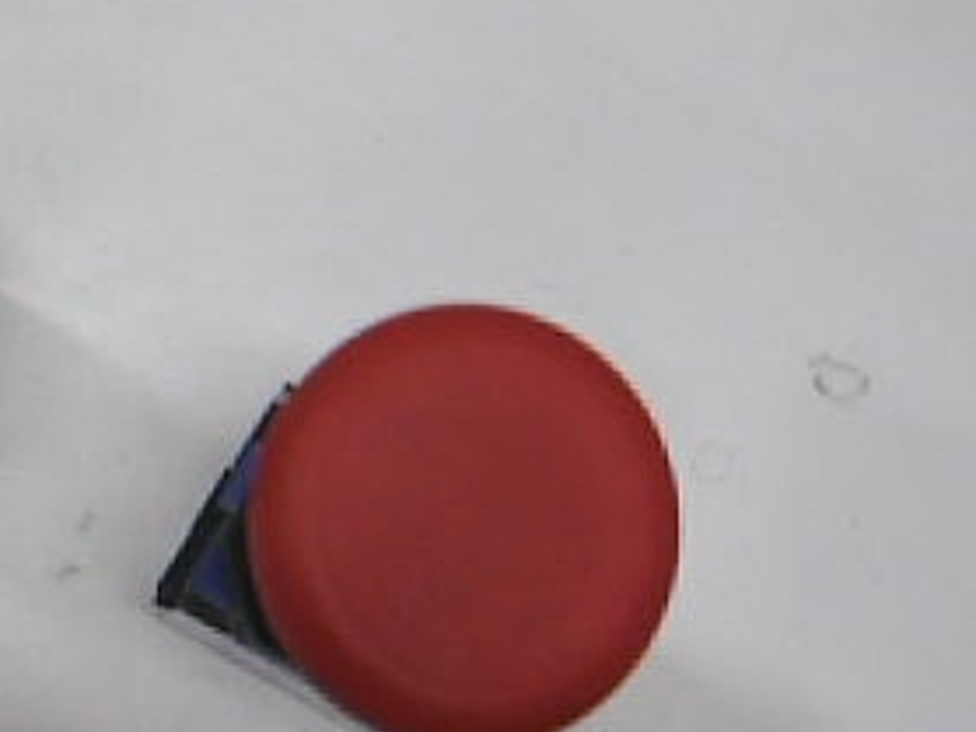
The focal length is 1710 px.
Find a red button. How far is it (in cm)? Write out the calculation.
Pixel: (463, 509)
Edge pixels: (313, 373), (622, 682)
Apparent size = sqrt((622 - 313)^2 + (682 - 373)^2) = 437 px
Actual size ≈ 3.8 cm
Depth = focal length * actual size / apparent size = 1710 * 3.8 / 437 = 14.9 cm
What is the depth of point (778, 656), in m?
0.233
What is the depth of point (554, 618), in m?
0.148
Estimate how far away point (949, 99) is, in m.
0.259
